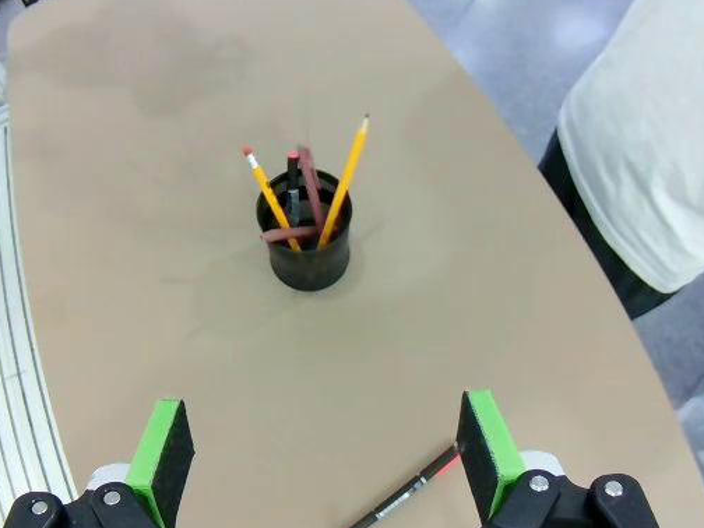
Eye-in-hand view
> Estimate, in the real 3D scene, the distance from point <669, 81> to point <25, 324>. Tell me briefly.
0.888 metres
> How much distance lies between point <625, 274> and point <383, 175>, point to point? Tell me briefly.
Roughly 0.412 metres.
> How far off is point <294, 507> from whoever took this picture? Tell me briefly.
About 0.425 metres.
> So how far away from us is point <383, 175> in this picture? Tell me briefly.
0.561 metres or so.
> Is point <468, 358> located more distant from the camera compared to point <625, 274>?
no
